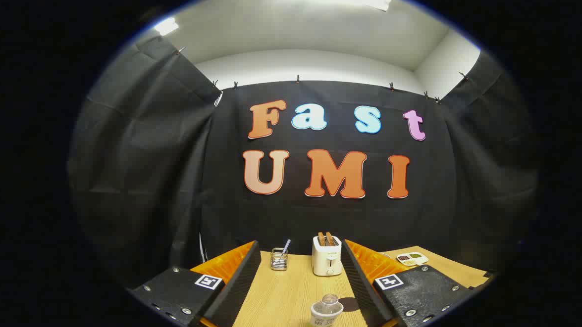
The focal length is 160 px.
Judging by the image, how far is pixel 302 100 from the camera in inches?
42.67

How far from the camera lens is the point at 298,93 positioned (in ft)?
3.658

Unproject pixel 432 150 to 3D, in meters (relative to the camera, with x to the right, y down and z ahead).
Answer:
(1.013, -0.135, 0.838)

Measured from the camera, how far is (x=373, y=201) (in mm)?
795

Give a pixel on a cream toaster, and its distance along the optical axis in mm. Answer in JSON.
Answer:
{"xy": [326, 256], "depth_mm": 465}

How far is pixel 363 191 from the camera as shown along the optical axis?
813 millimetres

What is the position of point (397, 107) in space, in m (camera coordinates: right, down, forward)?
(0.809, -0.525, 0.986)

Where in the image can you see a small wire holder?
[279, 258]

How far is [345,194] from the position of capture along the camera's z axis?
32.28 inches

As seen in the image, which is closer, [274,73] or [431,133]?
[431,133]

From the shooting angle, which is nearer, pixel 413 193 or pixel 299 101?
pixel 413 193

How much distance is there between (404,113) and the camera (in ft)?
3.146

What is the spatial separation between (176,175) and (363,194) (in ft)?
3.495

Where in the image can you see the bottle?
[324,315]

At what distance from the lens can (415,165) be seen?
0.827 meters

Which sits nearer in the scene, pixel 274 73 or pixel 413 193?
pixel 413 193

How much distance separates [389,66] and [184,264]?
2.786 metres

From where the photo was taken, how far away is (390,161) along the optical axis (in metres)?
0.850

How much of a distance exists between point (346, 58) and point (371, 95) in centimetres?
85.8

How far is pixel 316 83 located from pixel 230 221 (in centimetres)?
129.7
